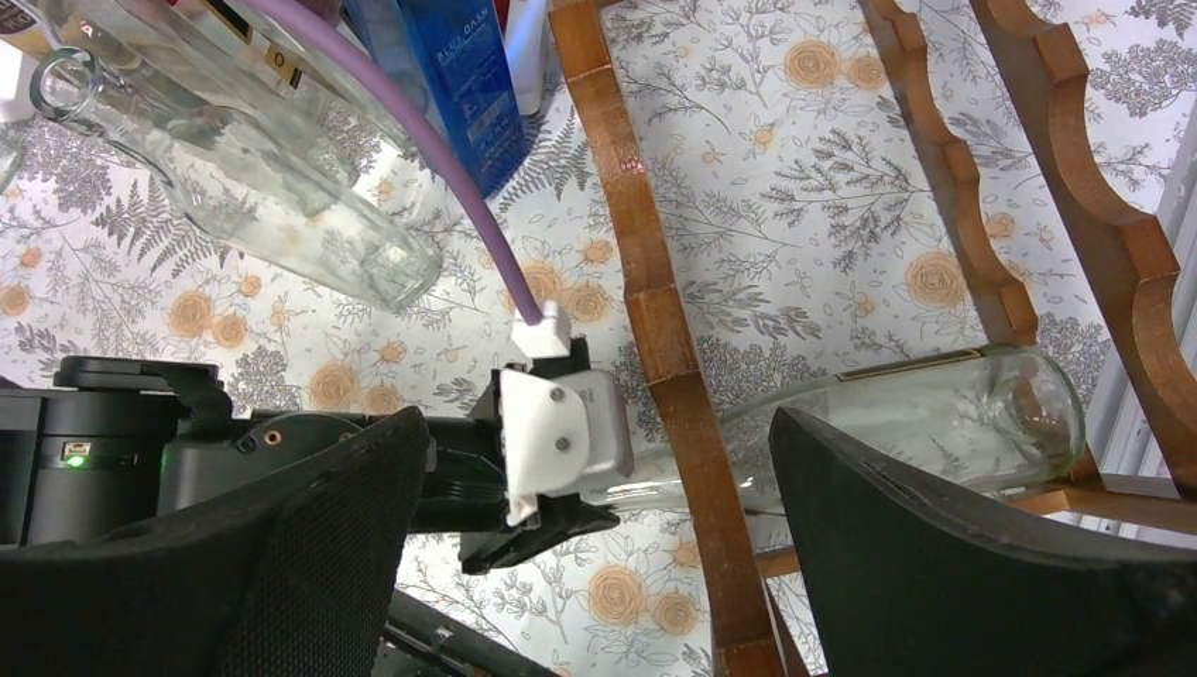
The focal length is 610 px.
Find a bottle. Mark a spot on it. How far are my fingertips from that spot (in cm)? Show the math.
Where the fingertips would meet: pixel (600, 420), depth ~ 14.9 cm
Bottle: pixel (247, 191), depth ~ 32.3 cm
Ahead = object depth - fingertip depth = 32.3 - 14.9 = 17.4 cm
Right of the fingertips ~ -19.0 cm
Down from the fingertips ~ -10.1 cm
Distance = sqrt(ahead**2 + right**2 + down**2) = sqrt(17.4**2 + (-19.0)**2 + (-10.1)**2) = 27.7 cm
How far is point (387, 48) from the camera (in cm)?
33.2
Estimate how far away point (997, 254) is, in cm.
40.9
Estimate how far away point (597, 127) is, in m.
0.194
